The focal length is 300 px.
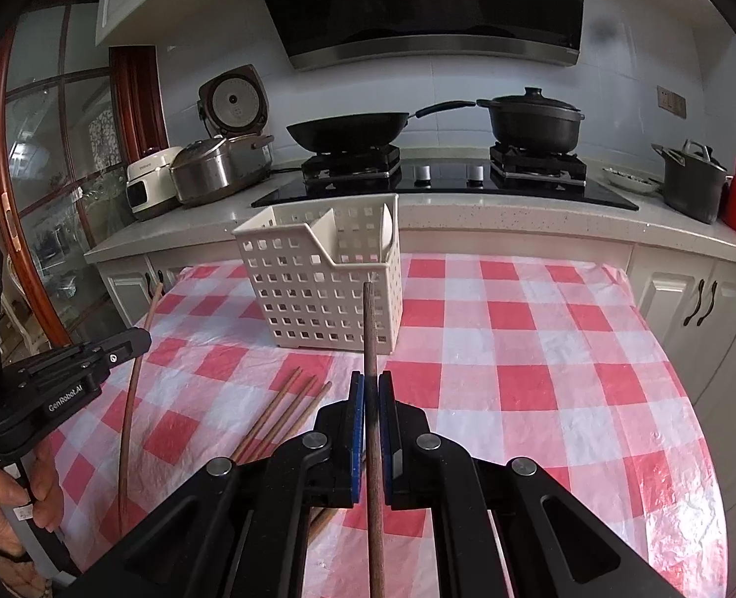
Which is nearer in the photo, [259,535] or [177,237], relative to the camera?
[259,535]

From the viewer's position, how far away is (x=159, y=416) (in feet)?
0.867

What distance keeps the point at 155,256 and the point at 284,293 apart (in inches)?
23.79

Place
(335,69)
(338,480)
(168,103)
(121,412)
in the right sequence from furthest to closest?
(168,103) > (335,69) > (121,412) > (338,480)

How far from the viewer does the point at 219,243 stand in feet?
1.928

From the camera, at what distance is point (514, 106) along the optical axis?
499 millimetres

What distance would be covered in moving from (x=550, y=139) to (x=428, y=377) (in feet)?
1.894

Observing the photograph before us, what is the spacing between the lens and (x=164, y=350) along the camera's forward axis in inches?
14.36

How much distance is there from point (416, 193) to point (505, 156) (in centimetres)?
25.6

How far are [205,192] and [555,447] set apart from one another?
93.2 cm

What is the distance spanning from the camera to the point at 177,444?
0.764 ft

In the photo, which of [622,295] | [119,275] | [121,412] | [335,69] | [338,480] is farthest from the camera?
[335,69]

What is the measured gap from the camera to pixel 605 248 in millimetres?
409

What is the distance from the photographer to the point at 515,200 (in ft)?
1.442

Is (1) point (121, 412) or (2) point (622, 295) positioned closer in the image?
(1) point (121, 412)

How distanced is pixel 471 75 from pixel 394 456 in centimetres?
106.0

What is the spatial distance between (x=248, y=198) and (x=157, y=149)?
1.819ft

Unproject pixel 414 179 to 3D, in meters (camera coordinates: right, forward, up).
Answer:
(0.093, 0.583, 0.242)

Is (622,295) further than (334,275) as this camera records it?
Yes

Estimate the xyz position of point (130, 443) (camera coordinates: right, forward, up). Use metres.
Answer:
(-0.260, 0.229, -0.155)

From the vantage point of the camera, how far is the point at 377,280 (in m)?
0.265

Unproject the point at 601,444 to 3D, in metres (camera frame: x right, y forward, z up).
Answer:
(0.199, 0.180, -0.122)

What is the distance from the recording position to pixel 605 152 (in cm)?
74.2
